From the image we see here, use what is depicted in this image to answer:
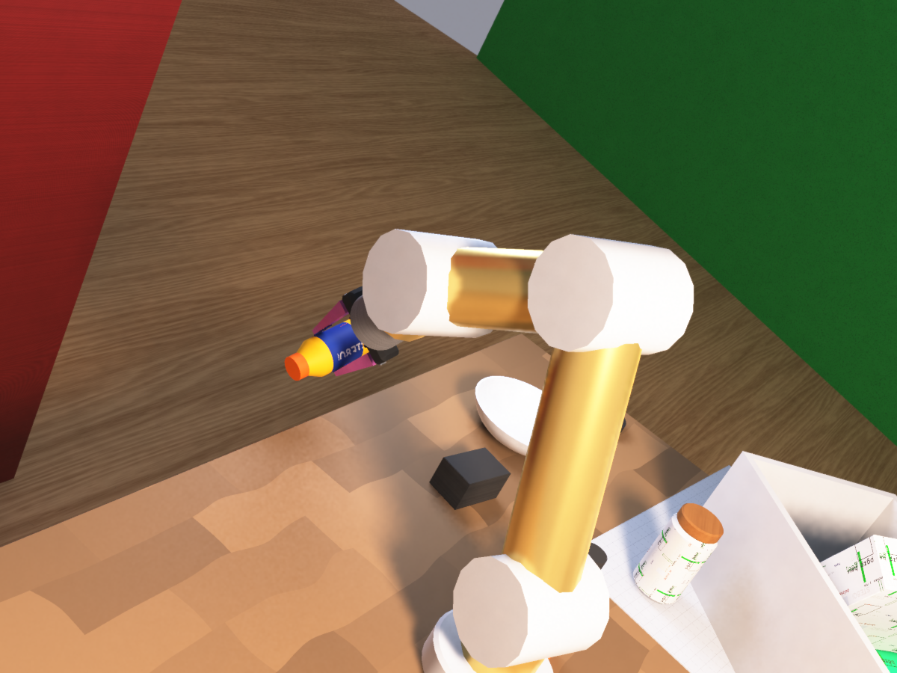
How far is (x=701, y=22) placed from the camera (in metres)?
5.239

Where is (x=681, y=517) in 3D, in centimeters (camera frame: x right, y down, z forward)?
(27.3, 21.2, 133.4)

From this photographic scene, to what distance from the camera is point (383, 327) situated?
3.642 ft

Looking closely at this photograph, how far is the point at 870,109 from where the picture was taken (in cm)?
455.2

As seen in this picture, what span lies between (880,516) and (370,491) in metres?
0.703

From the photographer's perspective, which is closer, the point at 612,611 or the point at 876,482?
the point at 612,611

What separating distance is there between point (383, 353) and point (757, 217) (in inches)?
157.19

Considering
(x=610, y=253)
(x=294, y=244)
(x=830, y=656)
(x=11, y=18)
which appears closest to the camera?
(x=610, y=253)

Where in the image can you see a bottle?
[325, 352]

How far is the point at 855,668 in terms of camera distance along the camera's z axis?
46.00 inches

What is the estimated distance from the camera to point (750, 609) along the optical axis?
52.38 inches

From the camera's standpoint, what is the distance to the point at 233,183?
3.678 meters

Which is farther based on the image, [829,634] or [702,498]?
[702,498]

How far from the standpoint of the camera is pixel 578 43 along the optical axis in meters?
5.849

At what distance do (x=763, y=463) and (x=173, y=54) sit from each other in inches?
139.27

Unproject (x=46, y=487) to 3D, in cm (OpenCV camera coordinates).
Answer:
(-77.3, 29.0, 218.8)

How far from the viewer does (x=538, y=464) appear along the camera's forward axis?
1026 mm

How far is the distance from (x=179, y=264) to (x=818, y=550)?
205.4 centimetres
